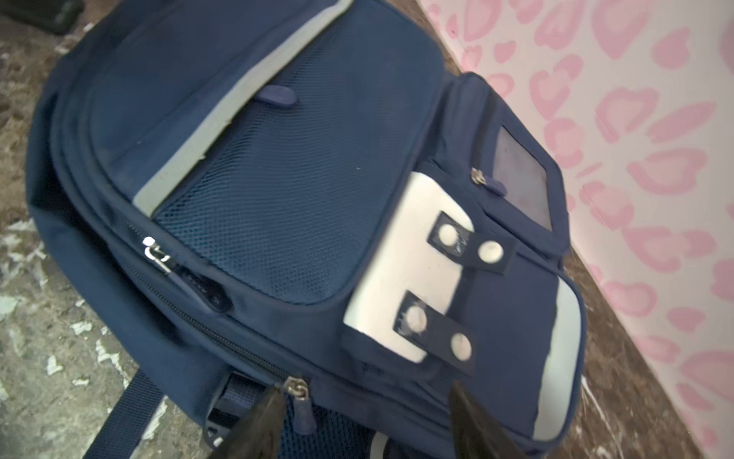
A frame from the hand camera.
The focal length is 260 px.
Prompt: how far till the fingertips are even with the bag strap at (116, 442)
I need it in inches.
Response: 1.2 inches

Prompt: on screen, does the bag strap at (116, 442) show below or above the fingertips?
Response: below

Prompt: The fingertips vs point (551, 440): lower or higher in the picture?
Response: higher

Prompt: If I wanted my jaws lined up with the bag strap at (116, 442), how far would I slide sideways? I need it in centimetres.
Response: 15.9 centimetres to the left

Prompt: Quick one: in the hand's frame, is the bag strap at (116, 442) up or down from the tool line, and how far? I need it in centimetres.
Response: 10.1 centimetres down

